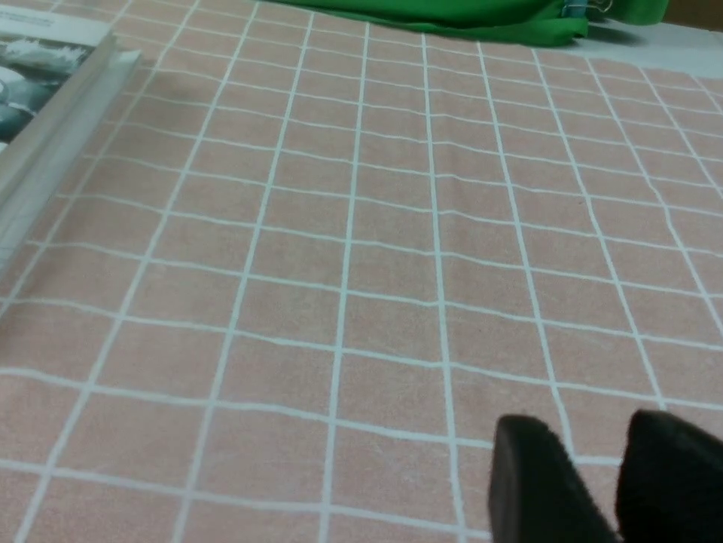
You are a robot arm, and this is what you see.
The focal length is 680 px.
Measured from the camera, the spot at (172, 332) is 30.4 cm away.
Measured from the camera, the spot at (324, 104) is 50.6 cm away.
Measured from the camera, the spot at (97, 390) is 27.2 cm away.
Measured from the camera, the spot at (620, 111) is 57.1 cm away.
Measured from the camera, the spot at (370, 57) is 58.7 cm away.
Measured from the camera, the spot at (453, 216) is 41.7 cm away.
